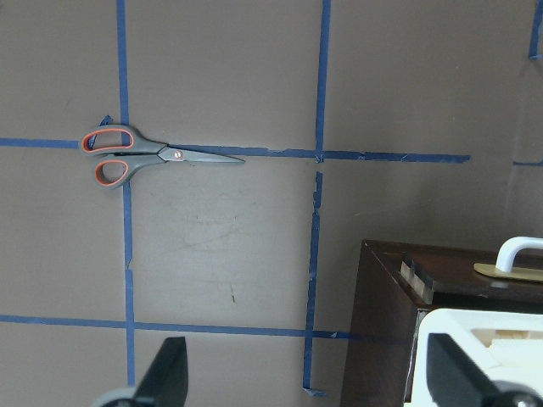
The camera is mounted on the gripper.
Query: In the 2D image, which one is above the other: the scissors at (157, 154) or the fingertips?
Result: The scissors at (157, 154) appears above the fingertips in the 2D image.
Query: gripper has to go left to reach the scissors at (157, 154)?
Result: yes
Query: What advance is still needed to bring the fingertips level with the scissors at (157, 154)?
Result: It's 33.7 cm.
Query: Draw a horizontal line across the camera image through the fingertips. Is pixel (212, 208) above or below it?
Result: Pixel (212, 208) appears above the fingertips in the camera image.
